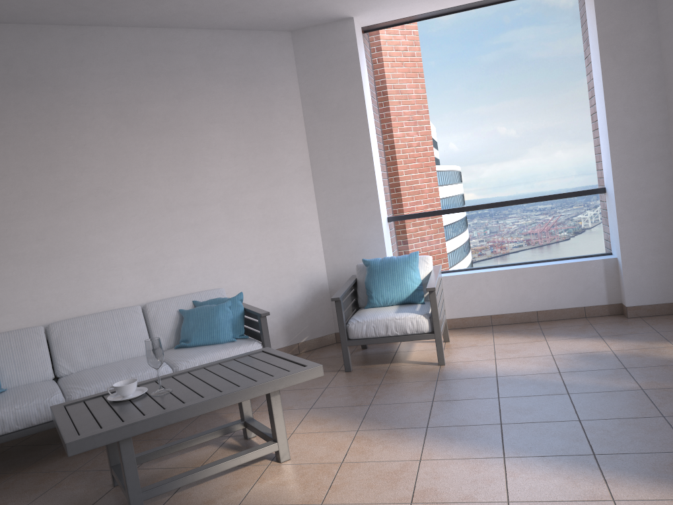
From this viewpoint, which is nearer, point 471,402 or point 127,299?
point 471,402

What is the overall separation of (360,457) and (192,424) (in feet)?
4.58

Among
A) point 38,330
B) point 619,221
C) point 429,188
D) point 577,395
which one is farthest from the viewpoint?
point 429,188

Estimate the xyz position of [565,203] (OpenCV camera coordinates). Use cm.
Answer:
(206, -44, 526)

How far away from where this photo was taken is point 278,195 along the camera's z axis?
524 centimetres

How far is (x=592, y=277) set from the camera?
509cm

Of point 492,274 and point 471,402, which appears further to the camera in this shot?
point 492,274

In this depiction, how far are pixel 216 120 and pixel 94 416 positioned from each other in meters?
2.87

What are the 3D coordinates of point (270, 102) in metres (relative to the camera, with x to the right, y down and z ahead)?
(-0.59, -1.33, 5.20)

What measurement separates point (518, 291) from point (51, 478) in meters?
3.89

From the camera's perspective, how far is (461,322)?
5.40m

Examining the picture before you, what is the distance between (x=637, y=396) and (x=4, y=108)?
451cm

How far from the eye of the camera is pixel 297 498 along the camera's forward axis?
2684 mm

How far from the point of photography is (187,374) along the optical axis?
3333 mm

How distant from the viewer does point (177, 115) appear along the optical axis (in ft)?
15.7

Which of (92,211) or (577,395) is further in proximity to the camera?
(92,211)

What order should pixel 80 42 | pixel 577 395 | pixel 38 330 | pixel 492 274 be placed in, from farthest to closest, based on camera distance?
pixel 492 274, pixel 80 42, pixel 38 330, pixel 577 395

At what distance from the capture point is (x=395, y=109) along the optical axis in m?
7.87

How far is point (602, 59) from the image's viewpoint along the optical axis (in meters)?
4.74

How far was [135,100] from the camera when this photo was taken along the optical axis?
4.61 metres

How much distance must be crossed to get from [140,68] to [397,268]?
102 inches

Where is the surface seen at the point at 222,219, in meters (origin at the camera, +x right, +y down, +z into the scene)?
(-0.97, -0.28, 4.97)

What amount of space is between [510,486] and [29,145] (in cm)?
386
